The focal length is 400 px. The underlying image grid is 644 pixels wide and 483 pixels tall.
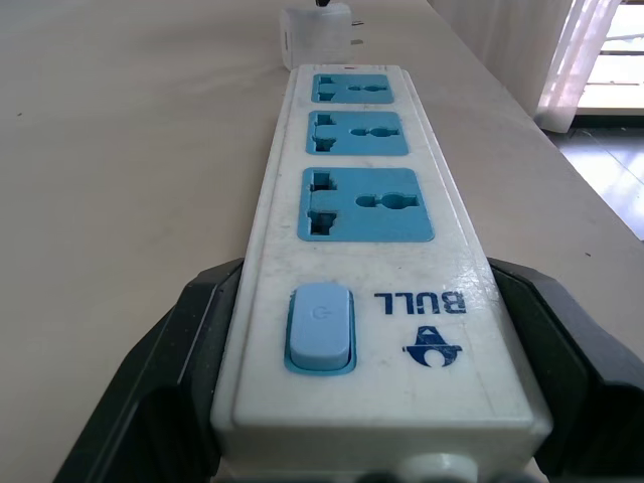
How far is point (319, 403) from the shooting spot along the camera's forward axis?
65mm

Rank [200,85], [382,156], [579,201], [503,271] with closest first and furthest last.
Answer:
[503,271]
[382,156]
[579,201]
[200,85]

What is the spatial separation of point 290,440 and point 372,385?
0.016m

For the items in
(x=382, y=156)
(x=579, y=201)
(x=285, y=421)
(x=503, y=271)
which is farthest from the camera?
(x=579, y=201)

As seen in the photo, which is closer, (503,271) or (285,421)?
(285,421)

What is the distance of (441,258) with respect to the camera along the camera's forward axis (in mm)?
89

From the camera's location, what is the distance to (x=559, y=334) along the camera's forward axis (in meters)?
0.064

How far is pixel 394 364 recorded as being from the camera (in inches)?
2.72

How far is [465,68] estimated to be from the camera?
0.956 ft

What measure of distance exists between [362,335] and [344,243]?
0.087 ft

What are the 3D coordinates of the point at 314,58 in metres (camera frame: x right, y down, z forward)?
(-0.005, -0.128, 0.274)

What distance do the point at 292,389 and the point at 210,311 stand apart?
0.020 metres

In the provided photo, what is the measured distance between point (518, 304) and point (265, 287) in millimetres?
50

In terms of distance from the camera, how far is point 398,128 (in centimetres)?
14.2

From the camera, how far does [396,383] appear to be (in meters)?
0.067

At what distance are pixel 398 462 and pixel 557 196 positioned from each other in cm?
15.4

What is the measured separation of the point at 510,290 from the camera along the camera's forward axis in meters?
0.079

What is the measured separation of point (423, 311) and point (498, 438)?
0.080 feet

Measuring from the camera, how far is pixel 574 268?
0.141m

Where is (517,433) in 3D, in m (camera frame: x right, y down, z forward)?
(0.031, 0.030, 0.062)

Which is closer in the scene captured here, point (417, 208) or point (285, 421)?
point (285, 421)

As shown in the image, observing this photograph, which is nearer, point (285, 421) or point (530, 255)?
point (285, 421)

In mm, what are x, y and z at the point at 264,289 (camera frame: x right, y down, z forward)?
(-12, 9, 82)
